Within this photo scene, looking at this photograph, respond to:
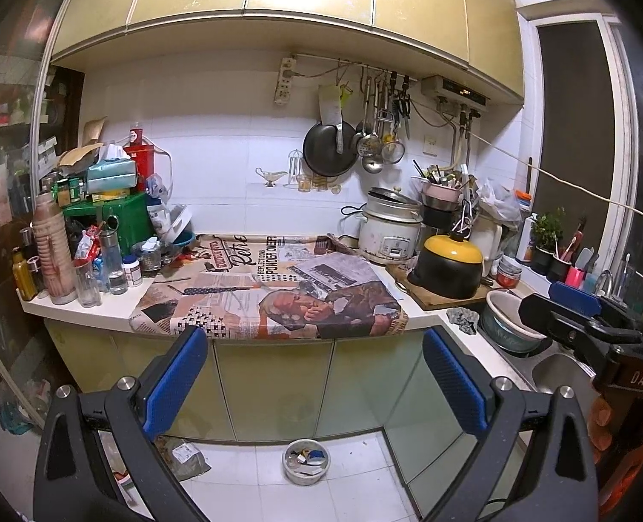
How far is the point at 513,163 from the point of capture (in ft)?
3.013

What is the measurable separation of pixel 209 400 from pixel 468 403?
0.890m

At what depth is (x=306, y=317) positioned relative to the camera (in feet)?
2.194

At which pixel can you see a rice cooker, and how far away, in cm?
(389,231), 94.7 cm

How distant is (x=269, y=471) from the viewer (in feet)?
2.705

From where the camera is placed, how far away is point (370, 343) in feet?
2.440

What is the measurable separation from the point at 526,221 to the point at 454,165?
1.444ft

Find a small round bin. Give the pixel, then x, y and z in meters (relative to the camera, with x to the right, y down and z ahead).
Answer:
(306, 461), at (-0.053, 0.798, 0.815)

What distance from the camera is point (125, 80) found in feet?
2.177

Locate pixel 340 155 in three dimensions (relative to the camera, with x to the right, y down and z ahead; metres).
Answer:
(0.074, -0.408, 0.960)

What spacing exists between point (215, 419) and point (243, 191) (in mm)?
909

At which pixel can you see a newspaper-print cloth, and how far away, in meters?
[281,295], 0.749 meters

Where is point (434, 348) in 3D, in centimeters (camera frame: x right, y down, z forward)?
(5.0, 3.9, 10.3)

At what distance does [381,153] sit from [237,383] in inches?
39.66

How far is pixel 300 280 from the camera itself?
845 millimetres

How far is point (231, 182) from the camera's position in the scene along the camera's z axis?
3.229 feet

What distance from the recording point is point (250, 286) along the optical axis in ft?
2.537

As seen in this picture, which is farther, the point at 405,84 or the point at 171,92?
the point at 405,84

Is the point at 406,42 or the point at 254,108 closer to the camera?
the point at 406,42

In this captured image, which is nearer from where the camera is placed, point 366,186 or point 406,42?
point 406,42
